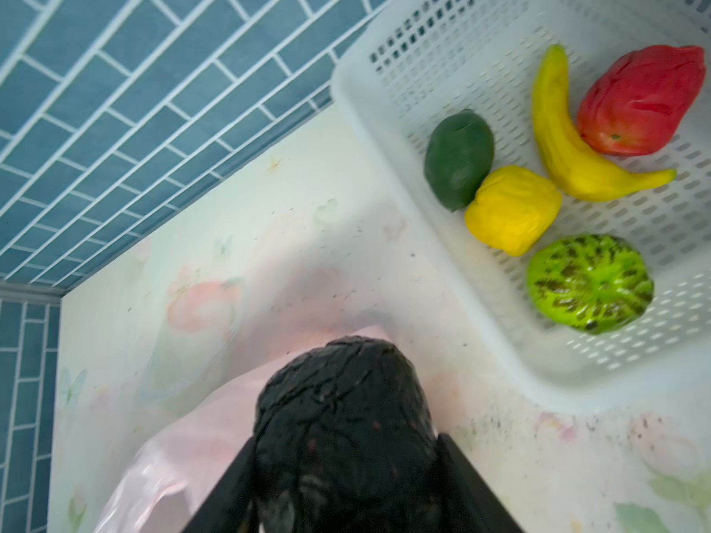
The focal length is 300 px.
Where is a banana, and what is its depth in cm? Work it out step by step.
Position in the image: (567, 155)
Edges: (532, 86), (630, 194)
Size in the image = √((630 − 532)² + (194 − 86)²) = 146 px
Real size ≈ 12.4 cm
Depth = focal length × real size ÷ size in the image = 300 × 12.4 ÷ 146 = 25.5 cm
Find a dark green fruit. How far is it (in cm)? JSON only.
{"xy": [459, 160], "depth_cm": 26.8}
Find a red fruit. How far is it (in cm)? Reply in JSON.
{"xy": [641, 100], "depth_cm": 21.8}
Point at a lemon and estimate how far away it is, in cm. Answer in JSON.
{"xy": [512, 208], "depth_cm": 24.0}
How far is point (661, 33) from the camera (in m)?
0.248
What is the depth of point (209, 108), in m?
0.431
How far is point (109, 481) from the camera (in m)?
0.508
